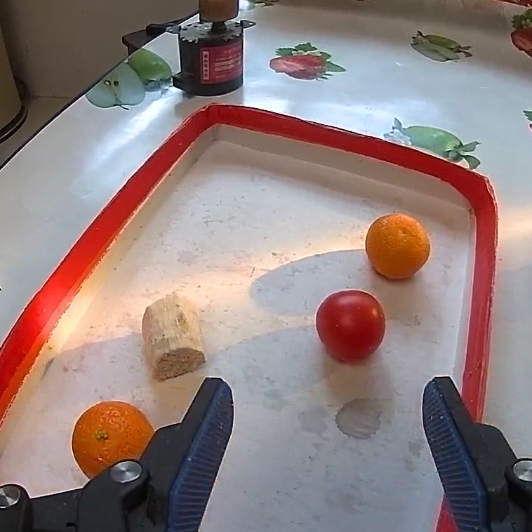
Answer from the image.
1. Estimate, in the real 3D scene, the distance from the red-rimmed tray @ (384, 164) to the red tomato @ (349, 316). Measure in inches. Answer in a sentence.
The red-rimmed tray @ (384, 164) and the red tomato @ (349, 316) sit about 5.2 in from each other.
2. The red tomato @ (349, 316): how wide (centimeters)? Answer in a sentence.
The width across the red tomato @ (349, 316) works out to 3.1 cm.
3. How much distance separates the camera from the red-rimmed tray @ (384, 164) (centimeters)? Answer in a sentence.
In camera coordinates, the red-rimmed tray @ (384, 164) has a depth of 28.2 cm.
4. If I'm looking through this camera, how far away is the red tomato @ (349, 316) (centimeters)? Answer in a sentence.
The red tomato @ (349, 316) appears at a camera distance of 19.1 cm.
